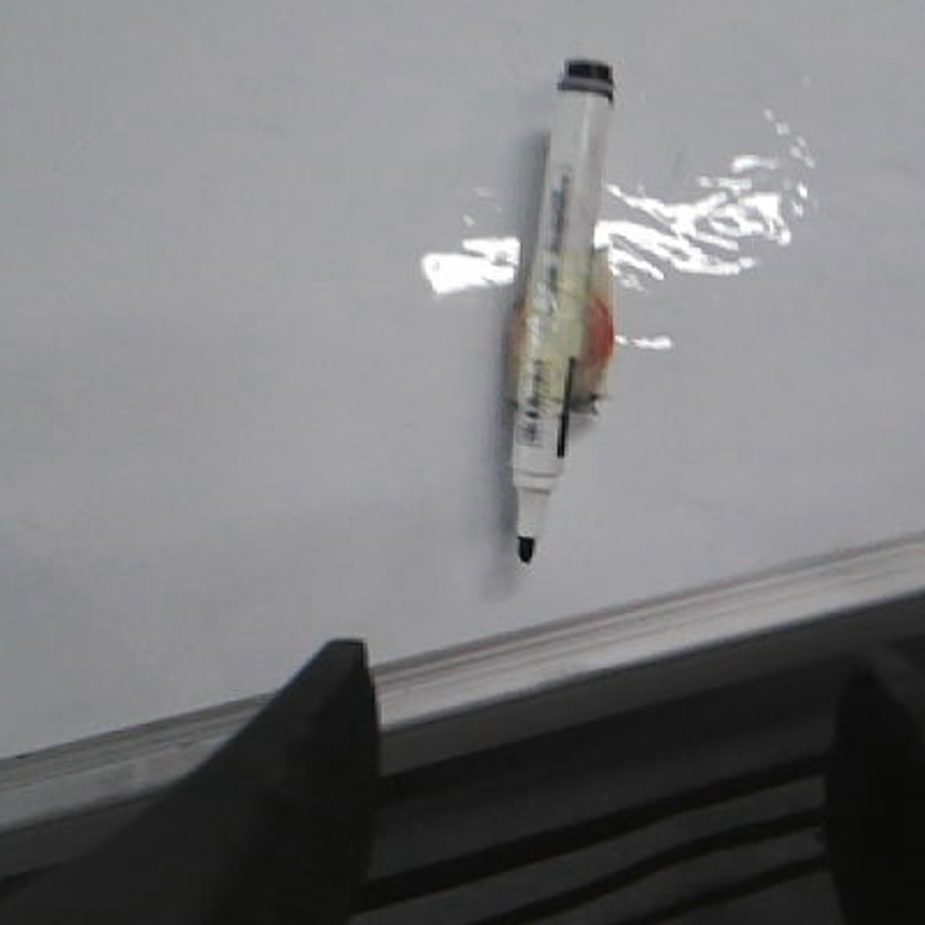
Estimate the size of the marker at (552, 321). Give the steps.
Actual size ≈ 13.4 cm
Opposite edges: (522, 560), (585, 60)
Size in pixels = √((585 - 522)² + (560 - 60)²) = 504 px
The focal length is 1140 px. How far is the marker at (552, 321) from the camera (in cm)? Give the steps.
Depth = focal length · actual size / size in pixels = 1140 · 13.4 / 504 = 30.3 cm
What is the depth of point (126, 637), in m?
0.31
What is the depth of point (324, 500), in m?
0.31
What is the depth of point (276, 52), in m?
0.30
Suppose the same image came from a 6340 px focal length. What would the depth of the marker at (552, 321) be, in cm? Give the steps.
Depth = focal length · actual size / size in pixels = 6340 · 13.4 / 504 = 168.6 cm
